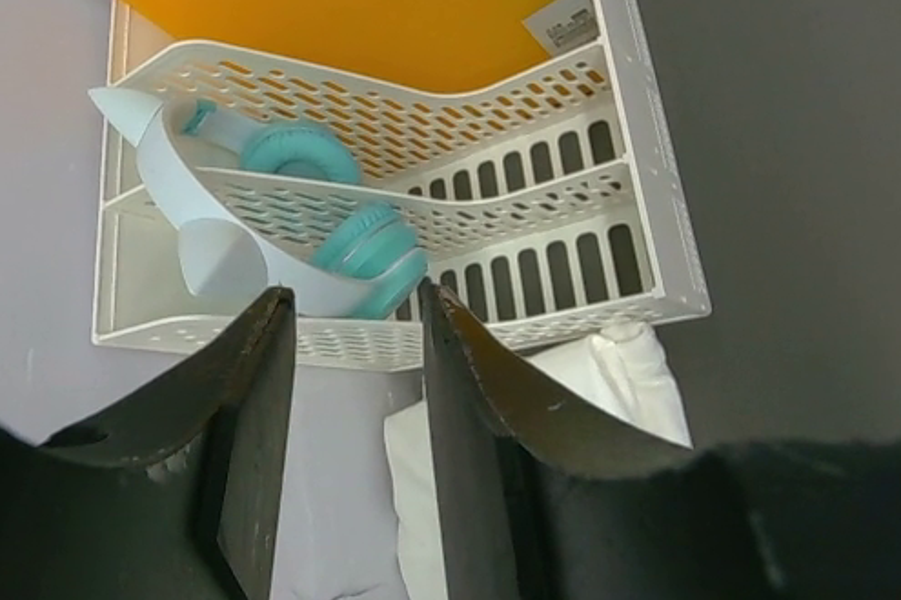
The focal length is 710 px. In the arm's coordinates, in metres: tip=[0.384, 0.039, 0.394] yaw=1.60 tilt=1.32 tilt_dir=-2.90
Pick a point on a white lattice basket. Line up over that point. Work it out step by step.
White lattice basket: at (543, 270)
Going straight down, the gripper lands at: (777, 420)
Gap right in the image ≈ -0.131 m
Gap up in the image ≈ 0.114 m
Image right, in the arm's axes = (cos(yaw), sin(yaw)) = (cos(1.60), sin(1.60)) = (-0.029, 1.000)
Image up, in the arm's axes = (-sin(yaw), cos(yaw)) = (-1.000, -0.029)
Move = gap right × image right + gap up × image up = -0.131 × (-0.029, 1.000) + 0.114 × (-1.000, -0.029) = (-0.110, -0.134) m
Goal = tip + move = (0.384, 0.039) + (-0.110, -0.134) = (0.274, -0.095) m
Length of the move = √((-0.110)² + (-0.134)²) = 0.173 m
Lined up before moving (within 0.02 m)? 0.173 ≥ 0.02, so no
